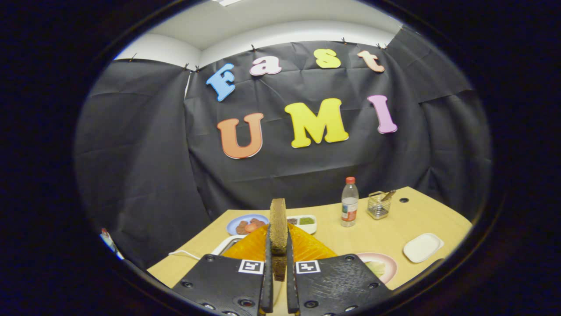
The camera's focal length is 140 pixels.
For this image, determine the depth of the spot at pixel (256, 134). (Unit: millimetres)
855
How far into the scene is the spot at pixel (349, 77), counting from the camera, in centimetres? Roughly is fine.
74
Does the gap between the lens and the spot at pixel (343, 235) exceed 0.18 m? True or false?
True.
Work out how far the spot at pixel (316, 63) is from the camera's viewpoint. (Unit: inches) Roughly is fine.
29
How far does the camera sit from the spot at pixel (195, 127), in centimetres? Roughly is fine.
79
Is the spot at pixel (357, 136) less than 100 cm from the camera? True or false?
True.
